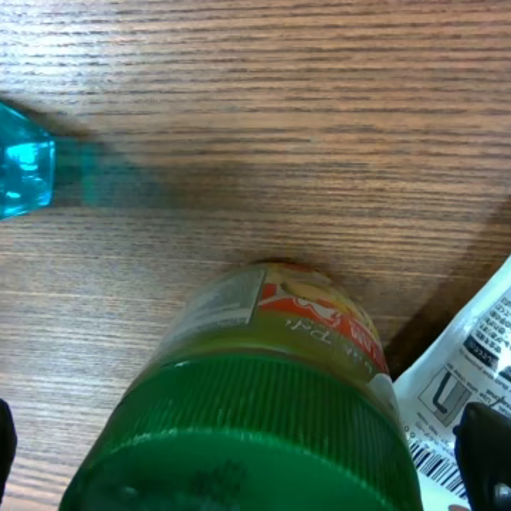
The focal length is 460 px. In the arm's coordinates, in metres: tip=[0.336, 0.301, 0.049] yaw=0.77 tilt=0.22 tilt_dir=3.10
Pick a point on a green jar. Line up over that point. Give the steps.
Green jar: pixel (254, 426)
Spot straight below the gripper: (263, 311)
Error right in the image ≈ 0.006 m
Error up in the image ≈ 0.016 m, after correcting for the viewing angle (in raw pixels, the point is below the landing spot)
Image right, in the arm's axes = (cos(yaw), sin(yaw)) = (cos(0.77), sin(0.77)) = (0.718, 0.696)
Image up, in the arm's axes = (-sin(yaw), cos(yaw)) = (-0.696, 0.718)
Move = error right · image right + error up · image up = 0.006 · (0.718, 0.696) + 0.016 · (-0.696, 0.718) = (-0.007, 0.016) m
Goal = tip + move = (0.336, 0.301) + (-0.007, 0.016) = (0.329, 0.317) m
Distance to move = √((-0.007)² + 0.016²) = 0.017 m
Lined up to begin with (within 0.02 m)? 0.017 < 0.02, so yes
